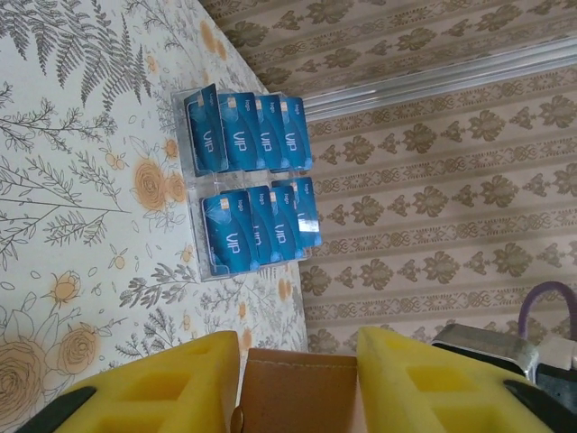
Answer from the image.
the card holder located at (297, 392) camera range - 9 centimetres.
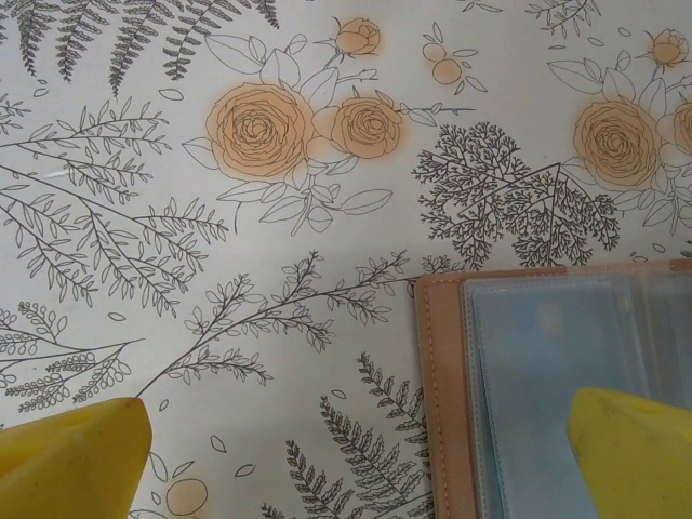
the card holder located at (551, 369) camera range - 15 centimetres.
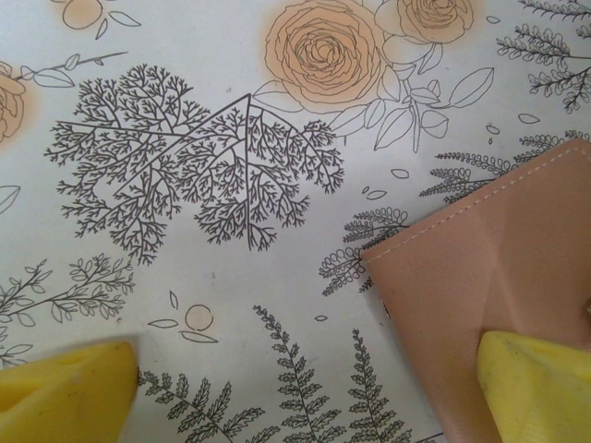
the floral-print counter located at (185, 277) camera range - 10 centimetres.
